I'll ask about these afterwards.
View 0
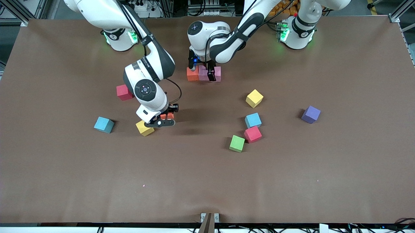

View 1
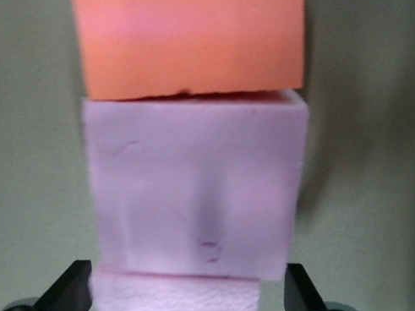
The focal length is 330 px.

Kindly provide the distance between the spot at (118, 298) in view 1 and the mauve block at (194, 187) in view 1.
Around 5.1 centimeters.
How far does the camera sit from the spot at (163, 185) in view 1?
Around 10.1 centimeters.
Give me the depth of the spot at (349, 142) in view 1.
Around 15.3 centimeters.
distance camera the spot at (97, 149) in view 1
Around 9.8 centimeters.
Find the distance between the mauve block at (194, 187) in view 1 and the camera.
Around 10.1 centimeters.
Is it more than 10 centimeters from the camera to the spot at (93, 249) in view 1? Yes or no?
Yes.
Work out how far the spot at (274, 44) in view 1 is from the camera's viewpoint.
Around 8.6 centimeters.
